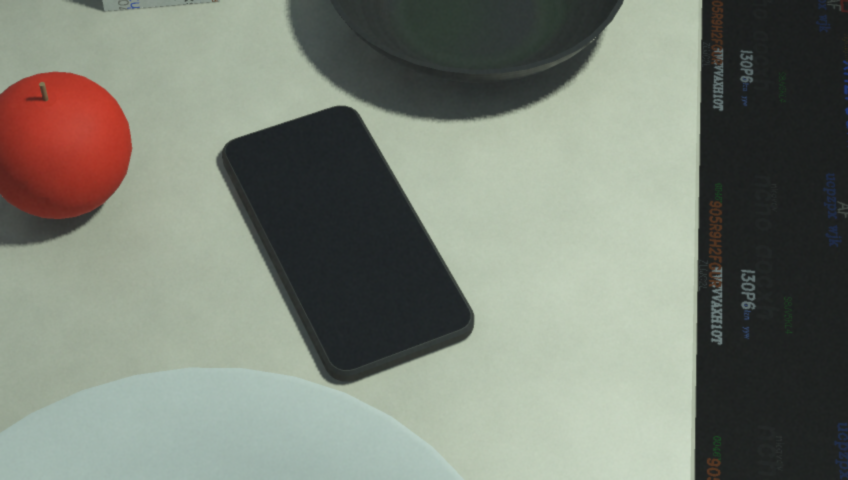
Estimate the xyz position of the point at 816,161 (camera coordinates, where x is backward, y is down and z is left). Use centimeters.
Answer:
(-173.1, -8.4, -42.1)

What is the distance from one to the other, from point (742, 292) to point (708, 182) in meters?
0.144

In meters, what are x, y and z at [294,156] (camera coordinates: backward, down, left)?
(-0.789, -0.041, 0.063)

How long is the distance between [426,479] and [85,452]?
5.67 inches

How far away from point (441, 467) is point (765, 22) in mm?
1295

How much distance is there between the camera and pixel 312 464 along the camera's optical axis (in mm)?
681

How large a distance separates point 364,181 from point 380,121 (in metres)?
0.047

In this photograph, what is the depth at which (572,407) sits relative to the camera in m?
0.716

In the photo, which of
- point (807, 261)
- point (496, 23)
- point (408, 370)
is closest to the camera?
point (408, 370)

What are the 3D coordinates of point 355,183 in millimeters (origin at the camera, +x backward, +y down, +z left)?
(-779, -27, 33)

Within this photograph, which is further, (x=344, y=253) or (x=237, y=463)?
(x=344, y=253)

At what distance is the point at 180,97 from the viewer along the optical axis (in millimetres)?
821

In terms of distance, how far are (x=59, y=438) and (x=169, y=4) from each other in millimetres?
277

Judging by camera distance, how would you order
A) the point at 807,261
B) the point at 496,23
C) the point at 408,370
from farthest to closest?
1. the point at 807,261
2. the point at 496,23
3. the point at 408,370

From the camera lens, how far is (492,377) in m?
0.724

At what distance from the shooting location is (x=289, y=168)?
2.572 ft

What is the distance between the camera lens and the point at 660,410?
716 mm

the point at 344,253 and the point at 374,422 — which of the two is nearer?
the point at 374,422

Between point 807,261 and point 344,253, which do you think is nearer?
point 344,253

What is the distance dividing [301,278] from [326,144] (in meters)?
0.082

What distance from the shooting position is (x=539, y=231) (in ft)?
2.542

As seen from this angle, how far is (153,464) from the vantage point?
68.2 cm

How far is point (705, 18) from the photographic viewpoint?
1.857m
